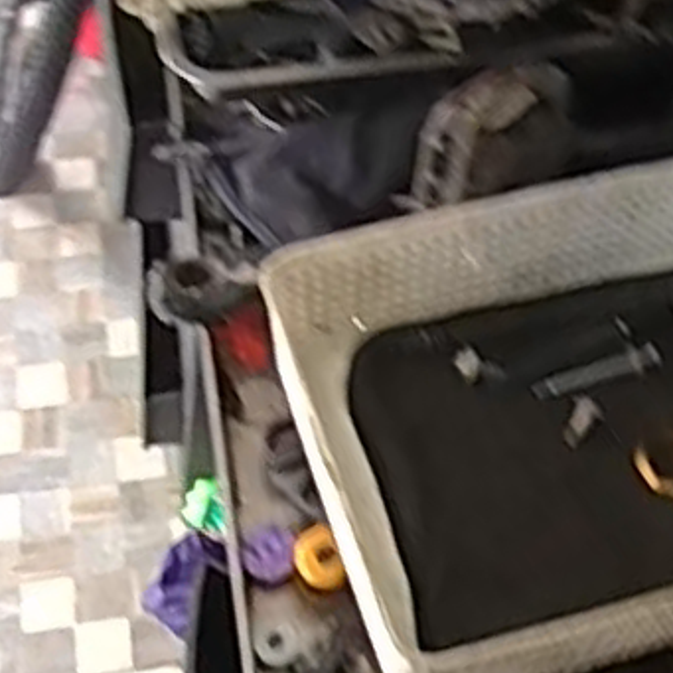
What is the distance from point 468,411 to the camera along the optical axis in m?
0.68

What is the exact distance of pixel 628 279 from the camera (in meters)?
0.74

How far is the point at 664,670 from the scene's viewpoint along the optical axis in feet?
2.12

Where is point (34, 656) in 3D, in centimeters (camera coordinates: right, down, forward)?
(-37.1, 39.3, 150.6)

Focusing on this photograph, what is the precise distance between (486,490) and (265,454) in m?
0.14

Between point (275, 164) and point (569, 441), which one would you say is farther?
point (275, 164)

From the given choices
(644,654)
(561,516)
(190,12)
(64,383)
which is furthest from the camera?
(64,383)

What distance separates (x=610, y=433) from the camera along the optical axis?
0.67 metres

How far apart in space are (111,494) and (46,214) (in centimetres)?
50.3

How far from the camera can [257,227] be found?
0.78 meters

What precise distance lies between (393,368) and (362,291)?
48mm

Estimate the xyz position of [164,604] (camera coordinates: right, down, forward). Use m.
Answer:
(-0.194, 0.304, 1.385)

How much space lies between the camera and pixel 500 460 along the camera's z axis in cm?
67.0

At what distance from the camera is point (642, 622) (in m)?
0.54

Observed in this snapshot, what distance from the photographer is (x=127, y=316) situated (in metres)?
1.76

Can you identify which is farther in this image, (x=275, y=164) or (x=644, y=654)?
(x=275, y=164)

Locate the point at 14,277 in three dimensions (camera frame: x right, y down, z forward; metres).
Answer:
(-0.479, -0.089, 1.813)

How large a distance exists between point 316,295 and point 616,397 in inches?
7.06

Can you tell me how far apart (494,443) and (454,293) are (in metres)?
0.10

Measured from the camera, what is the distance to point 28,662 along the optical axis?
4.924 ft

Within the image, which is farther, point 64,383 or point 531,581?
point 64,383

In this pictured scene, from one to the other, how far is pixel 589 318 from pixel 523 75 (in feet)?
0.49

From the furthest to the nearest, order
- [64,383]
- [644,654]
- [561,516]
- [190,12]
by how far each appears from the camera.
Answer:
[64,383], [190,12], [561,516], [644,654]
